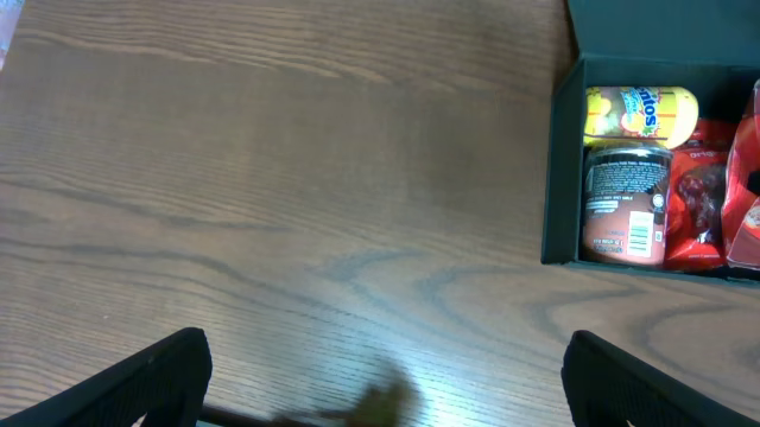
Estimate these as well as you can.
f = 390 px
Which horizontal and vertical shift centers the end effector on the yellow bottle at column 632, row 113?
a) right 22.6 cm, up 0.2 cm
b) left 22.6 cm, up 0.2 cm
a
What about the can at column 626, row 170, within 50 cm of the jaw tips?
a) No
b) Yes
b
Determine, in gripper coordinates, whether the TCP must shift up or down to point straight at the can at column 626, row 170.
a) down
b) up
a
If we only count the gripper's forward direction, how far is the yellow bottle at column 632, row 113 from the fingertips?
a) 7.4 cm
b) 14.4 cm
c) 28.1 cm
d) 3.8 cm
c
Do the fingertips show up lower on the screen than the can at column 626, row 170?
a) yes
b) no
a
